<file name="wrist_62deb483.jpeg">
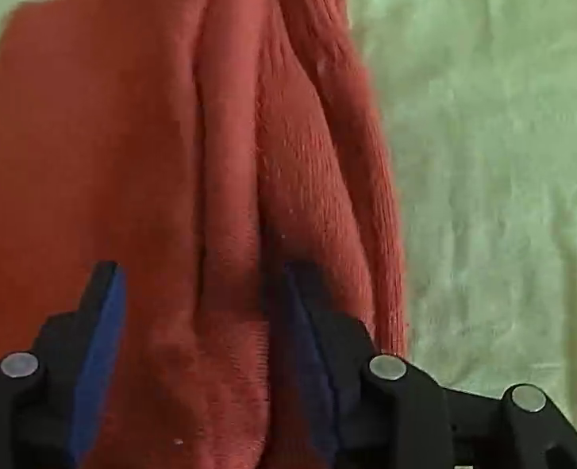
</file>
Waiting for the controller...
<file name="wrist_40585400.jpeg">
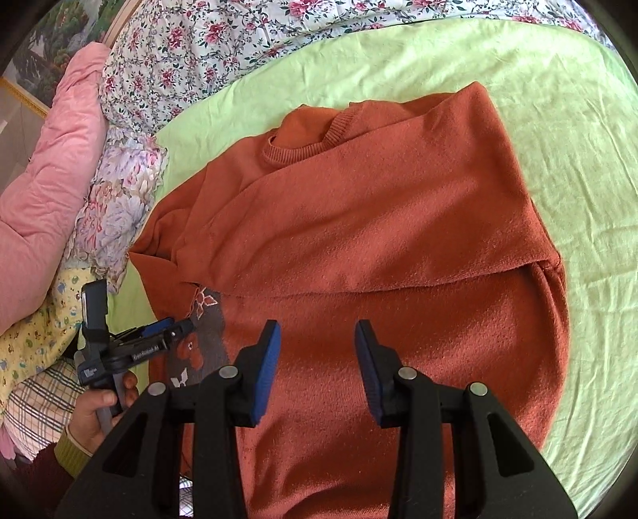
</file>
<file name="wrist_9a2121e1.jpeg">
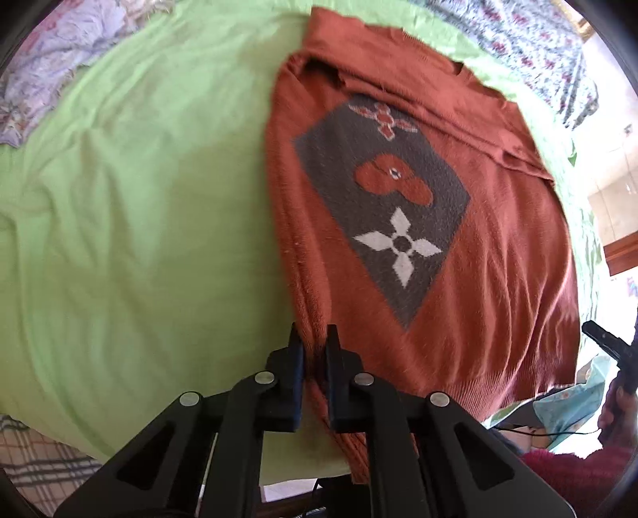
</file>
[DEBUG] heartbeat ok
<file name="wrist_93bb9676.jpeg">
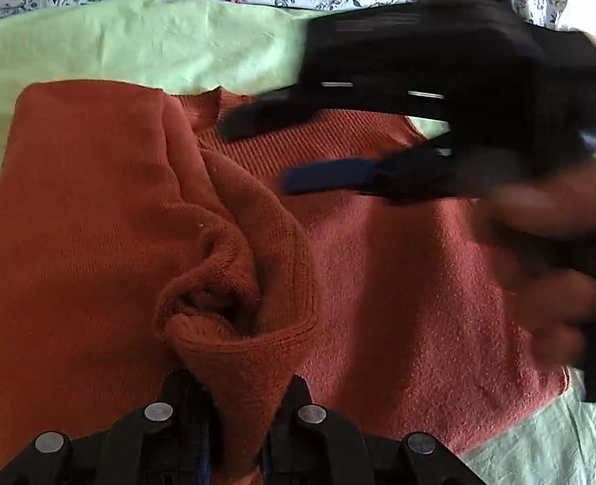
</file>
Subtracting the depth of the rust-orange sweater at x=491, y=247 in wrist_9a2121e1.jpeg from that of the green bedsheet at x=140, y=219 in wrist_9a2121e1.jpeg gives -6 cm.
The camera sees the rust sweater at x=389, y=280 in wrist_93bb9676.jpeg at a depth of 21 cm.
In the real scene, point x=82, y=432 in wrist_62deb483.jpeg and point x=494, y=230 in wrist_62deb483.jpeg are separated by 12 cm, point to point.
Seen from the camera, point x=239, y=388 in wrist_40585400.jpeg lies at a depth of 7 cm.
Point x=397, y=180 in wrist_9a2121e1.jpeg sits 18 cm from the camera.
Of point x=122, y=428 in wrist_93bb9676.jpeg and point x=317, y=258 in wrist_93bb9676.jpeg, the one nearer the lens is point x=122, y=428 in wrist_93bb9676.jpeg.
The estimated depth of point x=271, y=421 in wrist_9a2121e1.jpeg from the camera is 7 cm.
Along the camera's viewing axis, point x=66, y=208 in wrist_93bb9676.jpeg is 15 cm out.
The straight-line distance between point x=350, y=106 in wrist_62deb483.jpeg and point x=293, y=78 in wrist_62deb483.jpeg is 2 cm.
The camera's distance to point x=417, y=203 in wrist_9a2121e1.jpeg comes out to 18 cm.
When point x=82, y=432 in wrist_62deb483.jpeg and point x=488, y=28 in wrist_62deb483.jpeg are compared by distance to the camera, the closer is point x=82, y=432 in wrist_62deb483.jpeg.
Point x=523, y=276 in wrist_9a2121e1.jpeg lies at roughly 19 cm from the camera.
